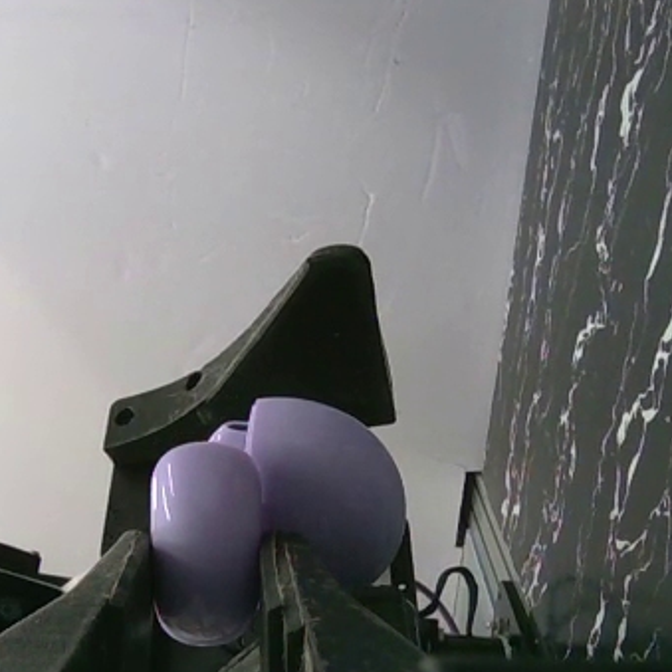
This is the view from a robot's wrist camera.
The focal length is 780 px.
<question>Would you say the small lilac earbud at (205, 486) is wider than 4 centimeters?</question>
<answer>no</answer>
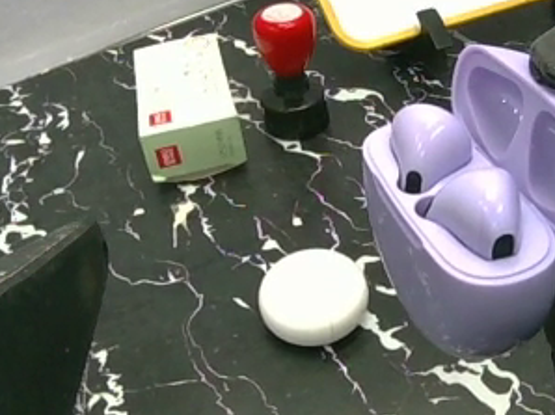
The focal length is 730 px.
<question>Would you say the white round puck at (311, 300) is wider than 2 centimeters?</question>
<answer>yes</answer>
